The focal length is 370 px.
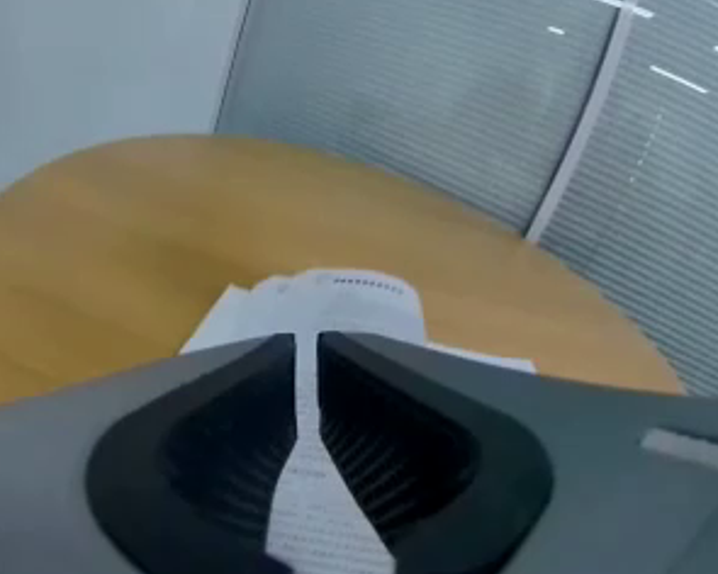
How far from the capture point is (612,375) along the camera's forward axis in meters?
0.509

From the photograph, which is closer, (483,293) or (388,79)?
(483,293)

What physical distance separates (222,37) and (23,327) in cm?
125.6

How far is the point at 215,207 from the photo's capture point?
47.3 cm

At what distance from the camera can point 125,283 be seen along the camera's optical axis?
12.10 inches

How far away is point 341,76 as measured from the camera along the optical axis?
0.943m

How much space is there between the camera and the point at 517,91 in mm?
799

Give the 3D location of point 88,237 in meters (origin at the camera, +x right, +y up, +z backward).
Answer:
(-0.280, 0.035, -0.324)

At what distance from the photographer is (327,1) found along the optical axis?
0.858 metres

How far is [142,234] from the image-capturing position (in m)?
0.367

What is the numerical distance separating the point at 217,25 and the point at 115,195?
41.50 inches

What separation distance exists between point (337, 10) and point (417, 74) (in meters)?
0.323

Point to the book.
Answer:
(332, 297)

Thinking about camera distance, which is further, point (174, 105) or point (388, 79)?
point (174, 105)

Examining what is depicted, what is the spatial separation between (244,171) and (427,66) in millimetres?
598

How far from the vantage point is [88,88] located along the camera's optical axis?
88.4cm

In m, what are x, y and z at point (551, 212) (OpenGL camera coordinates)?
(0.489, 0.162, -0.886)

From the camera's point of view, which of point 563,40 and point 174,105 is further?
point 174,105
